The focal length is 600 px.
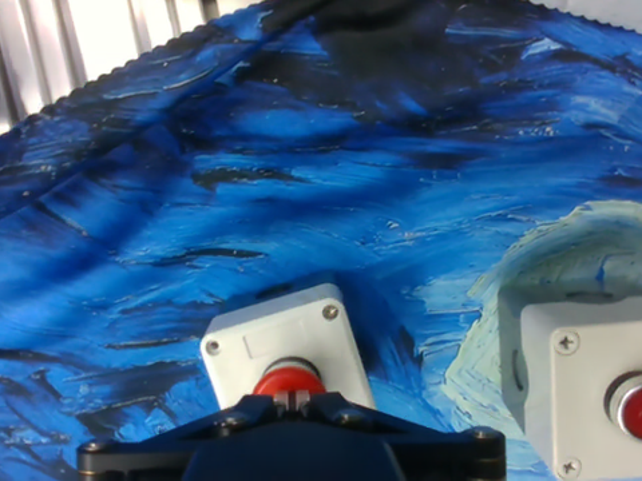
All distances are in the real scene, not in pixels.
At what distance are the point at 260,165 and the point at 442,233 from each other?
11.0 cm

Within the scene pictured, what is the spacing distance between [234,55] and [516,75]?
0.15 m

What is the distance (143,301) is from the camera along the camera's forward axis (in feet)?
1.15

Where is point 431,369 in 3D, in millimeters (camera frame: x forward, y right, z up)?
(359, 65, -76)

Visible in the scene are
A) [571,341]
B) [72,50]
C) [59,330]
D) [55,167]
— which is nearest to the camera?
[571,341]

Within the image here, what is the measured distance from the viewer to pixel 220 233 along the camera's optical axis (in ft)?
1.13

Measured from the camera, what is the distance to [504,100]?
0.33 metres

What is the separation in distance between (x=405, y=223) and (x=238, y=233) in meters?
0.10

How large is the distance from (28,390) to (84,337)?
0.05 metres

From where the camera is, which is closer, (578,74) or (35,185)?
(35,185)

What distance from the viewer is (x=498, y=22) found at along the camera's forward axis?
32.7 centimetres

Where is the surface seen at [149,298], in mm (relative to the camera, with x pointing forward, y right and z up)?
(351, -101, -34)

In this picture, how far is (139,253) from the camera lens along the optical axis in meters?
0.34

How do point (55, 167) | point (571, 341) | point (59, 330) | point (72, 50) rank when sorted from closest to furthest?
point (571, 341), point (55, 167), point (72, 50), point (59, 330)

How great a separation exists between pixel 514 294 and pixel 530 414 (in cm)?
6.8

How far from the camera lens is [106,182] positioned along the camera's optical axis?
34.1 centimetres

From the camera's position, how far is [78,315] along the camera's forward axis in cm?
35.3

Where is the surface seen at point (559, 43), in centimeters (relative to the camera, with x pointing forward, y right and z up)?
(32.9, 12.8, 10.6)

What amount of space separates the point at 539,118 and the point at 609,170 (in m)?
0.05

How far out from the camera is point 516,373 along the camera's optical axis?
0.32m

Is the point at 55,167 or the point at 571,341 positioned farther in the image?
the point at 55,167

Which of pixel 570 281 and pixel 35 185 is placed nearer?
pixel 35 185

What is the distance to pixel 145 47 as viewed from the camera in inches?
13.00
